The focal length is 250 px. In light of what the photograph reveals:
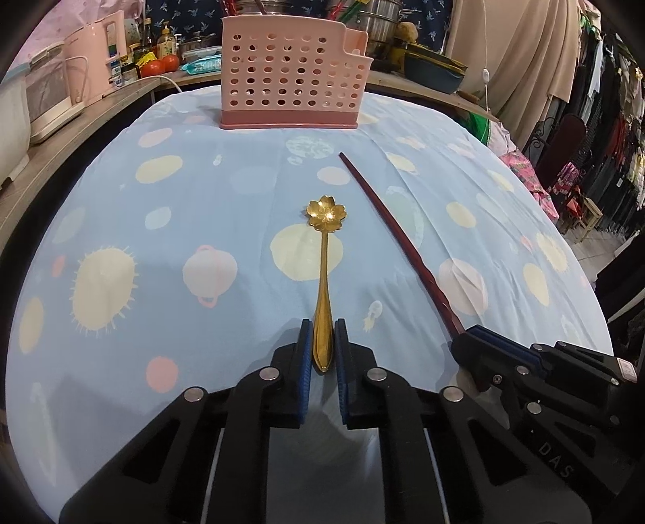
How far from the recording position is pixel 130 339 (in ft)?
0.331

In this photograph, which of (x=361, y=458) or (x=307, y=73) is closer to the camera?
(x=361, y=458)

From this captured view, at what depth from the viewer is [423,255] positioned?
0.169 meters

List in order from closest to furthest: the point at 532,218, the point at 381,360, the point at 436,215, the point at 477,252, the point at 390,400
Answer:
the point at 390,400 → the point at 381,360 → the point at 477,252 → the point at 436,215 → the point at 532,218

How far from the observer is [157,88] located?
413 mm

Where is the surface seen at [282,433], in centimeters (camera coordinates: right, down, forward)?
(-1.8, 7.8, 9.1)

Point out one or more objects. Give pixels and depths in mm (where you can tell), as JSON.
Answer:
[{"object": "gold spoon", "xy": [325, 258], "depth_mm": 155}, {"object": "wooden counter", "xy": [81, 116]}, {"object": "blue dotted tablecloth", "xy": [202, 209], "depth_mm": 167}, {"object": "pink kettle", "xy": [100, 52]}]

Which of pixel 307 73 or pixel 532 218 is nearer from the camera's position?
pixel 307 73

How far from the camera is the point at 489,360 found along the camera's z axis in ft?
0.330

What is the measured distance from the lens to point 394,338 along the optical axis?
5.04 inches

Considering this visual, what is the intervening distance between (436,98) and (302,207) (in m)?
0.689

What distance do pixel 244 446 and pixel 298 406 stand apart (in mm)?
24

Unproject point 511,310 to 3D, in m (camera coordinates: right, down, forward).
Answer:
(0.146, 0.039, 0.149)

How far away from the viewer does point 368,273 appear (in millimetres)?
153

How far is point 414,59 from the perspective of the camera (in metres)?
0.587

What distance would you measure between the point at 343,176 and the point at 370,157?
5.7 cm

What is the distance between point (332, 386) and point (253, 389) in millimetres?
52

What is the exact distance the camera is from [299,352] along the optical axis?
0.096 metres
